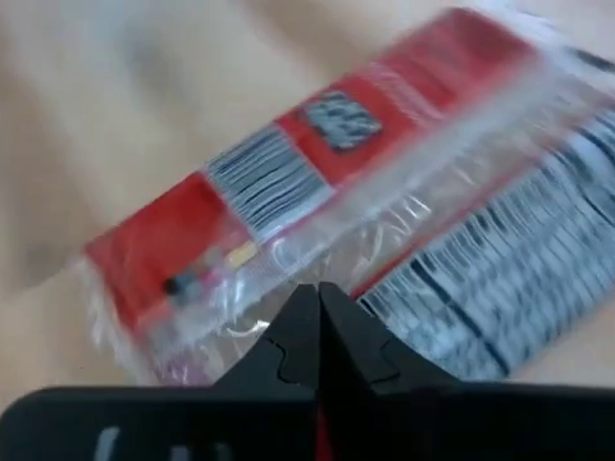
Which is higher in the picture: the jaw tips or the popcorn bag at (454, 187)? In the picture, the popcorn bag at (454, 187) appears higher than the jaw tips.
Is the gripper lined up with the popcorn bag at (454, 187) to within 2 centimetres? No
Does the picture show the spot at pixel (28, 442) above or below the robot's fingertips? In the picture, the spot at pixel (28, 442) is below the robot's fingertips.
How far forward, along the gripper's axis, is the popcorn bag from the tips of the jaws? Roughly 2.1 centimetres ahead of the tips.
